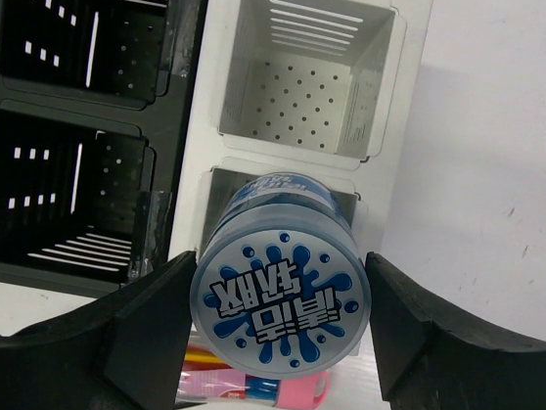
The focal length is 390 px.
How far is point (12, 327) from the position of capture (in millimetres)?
338

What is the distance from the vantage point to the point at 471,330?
0.073m

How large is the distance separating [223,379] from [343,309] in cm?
20.6

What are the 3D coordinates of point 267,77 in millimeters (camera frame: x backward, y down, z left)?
(-294, -97, 4)

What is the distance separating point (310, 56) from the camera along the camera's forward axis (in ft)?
0.948

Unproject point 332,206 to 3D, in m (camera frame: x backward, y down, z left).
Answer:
(-0.154, 0.001, -0.024)

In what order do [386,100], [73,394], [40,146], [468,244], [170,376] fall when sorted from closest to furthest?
1. [73,394]
2. [170,376]
3. [386,100]
4. [40,146]
5. [468,244]

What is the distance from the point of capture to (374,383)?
336mm

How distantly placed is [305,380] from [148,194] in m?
0.197

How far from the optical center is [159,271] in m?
0.122

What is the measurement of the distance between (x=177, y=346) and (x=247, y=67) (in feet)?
0.551

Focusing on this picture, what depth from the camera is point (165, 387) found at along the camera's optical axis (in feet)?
0.363

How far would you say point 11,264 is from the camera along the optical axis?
0.199m

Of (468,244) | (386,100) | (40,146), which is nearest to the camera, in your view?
(386,100)

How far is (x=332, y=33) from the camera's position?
23.3 cm

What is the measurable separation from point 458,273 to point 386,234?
0.074 m

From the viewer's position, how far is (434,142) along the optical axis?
317mm

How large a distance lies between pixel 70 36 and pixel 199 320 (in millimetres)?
212

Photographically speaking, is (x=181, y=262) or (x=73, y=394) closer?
(x=73, y=394)

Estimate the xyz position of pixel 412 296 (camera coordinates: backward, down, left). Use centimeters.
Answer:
(-9.6, 2.4, -3.6)

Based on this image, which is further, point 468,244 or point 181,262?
point 468,244

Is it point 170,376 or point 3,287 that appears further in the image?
point 3,287

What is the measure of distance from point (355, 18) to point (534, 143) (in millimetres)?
217
